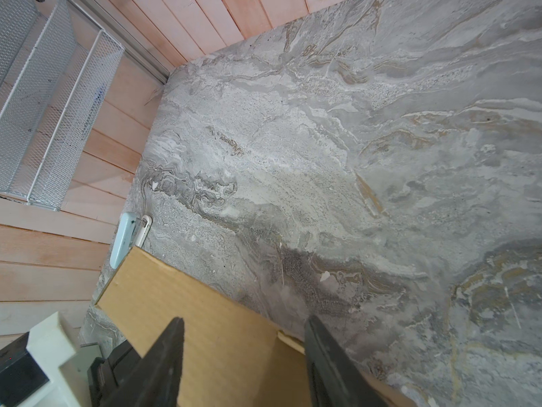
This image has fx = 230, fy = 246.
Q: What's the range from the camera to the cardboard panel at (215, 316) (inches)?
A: 5.0 inches
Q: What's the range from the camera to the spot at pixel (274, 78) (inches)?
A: 15.2 inches
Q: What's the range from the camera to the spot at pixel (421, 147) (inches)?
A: 9.9 inches
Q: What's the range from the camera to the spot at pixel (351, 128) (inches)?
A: 11.6 inches
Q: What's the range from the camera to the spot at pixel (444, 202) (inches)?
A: 9.0 inches
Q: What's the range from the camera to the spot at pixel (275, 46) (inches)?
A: 16.1 inches
